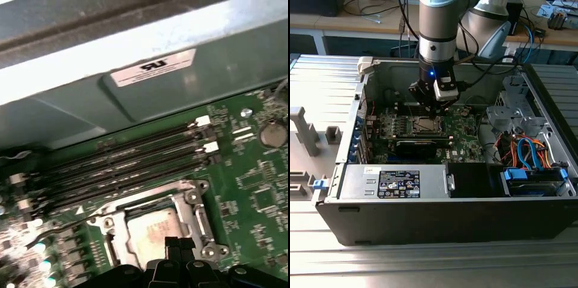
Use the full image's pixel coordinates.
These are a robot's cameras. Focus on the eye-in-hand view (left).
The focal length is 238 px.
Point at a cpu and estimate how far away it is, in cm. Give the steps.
Location: (156, 233)
Endpoints: (129, 246), (180, 228)
Apparent span = √((180 - 129)² + (246 - 228)²) = 54 px
Physical span ≈ 4.3 cm
Distance = focal length × physical span / apparent span = 238 × 4.3 / 54 = 19.0 cm
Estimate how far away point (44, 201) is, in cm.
19.1
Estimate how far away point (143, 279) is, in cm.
10.1
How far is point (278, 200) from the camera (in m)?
0.20
